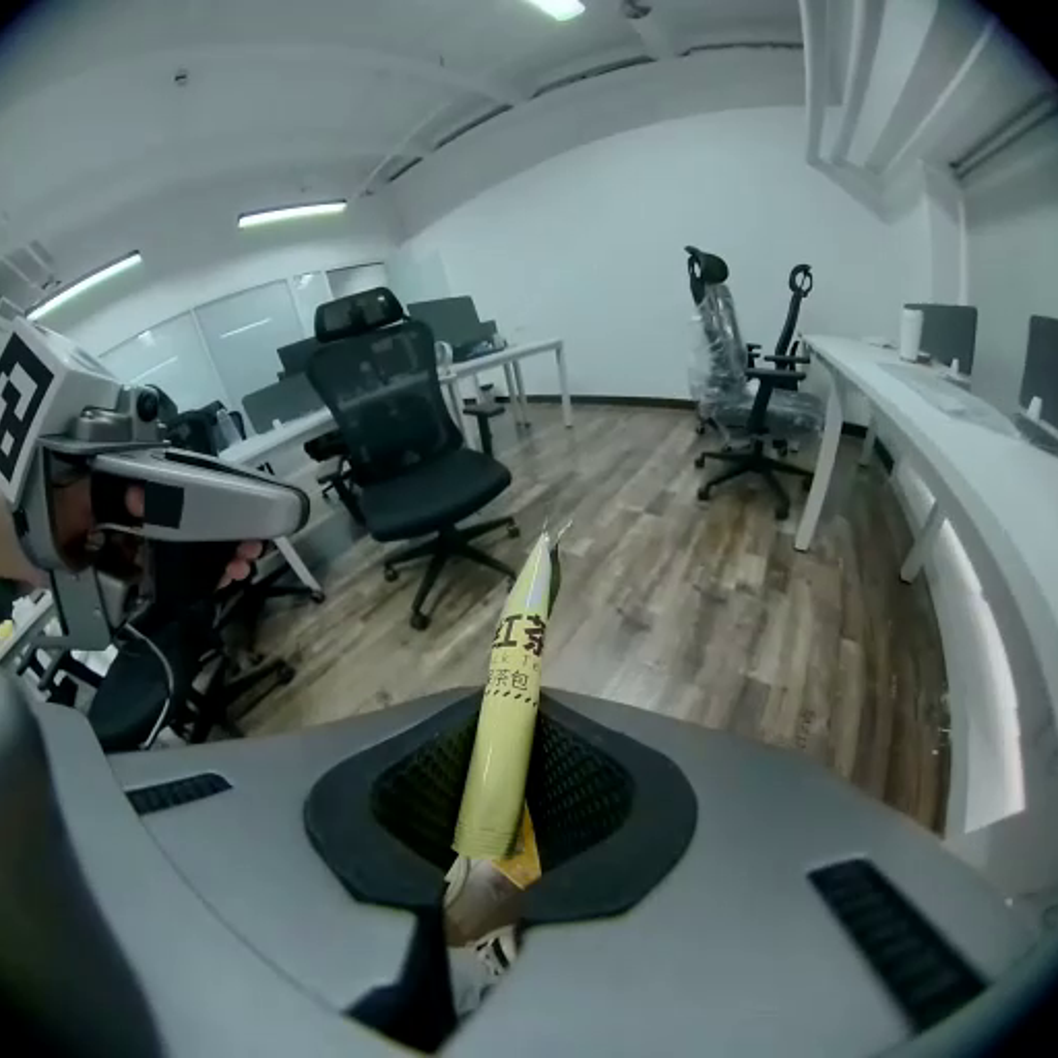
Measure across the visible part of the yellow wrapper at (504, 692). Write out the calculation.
Real size ≈ 1.6 cm
Endpoints: (485, 689), (538, 700)
Size in the image = sqrt((538 - 485)^2 + (700 - 689)^2) = 54 px
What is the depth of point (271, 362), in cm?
280.5
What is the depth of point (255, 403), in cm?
134.1
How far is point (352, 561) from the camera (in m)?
1.602
